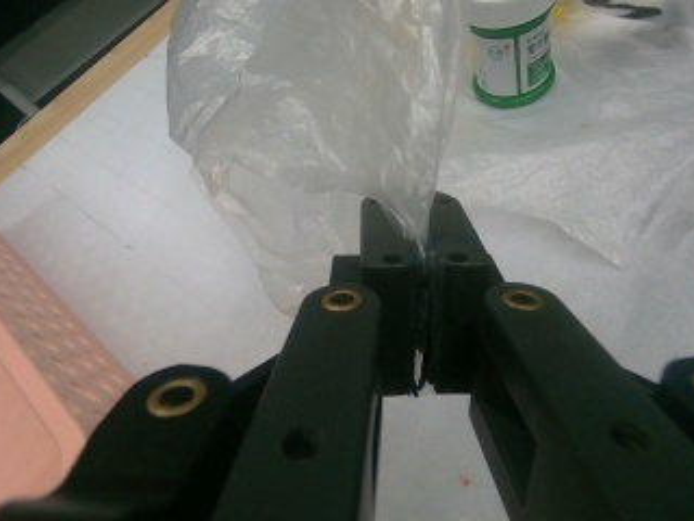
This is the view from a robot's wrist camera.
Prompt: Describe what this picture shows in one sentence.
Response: A black two-fingered gripper pinches a clear plastic bag above a white surface, with a green and white container behind it and a pink basket or tray at the left.

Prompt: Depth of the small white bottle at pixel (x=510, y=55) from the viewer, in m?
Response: 0.197 m

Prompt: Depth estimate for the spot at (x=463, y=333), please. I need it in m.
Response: 0.088 m

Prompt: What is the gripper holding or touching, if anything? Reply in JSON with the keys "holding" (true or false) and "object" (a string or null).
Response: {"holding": true, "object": "clear plastic bag"}

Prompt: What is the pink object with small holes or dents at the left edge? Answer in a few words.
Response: A plastic basket or tray

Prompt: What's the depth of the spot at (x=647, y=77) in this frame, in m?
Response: 0.201 m

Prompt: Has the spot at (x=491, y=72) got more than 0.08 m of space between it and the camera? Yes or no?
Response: yes

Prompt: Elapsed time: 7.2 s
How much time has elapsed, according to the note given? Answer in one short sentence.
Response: The elapsed time is 7.2 seconds.

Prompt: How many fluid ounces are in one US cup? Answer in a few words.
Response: 8 fluid ounces

